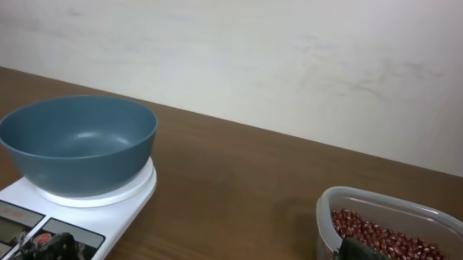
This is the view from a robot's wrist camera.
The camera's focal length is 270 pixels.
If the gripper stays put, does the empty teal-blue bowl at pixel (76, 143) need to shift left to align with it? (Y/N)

N

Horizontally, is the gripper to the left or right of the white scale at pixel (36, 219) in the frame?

Right

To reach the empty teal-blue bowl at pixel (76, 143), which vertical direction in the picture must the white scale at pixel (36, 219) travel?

Up

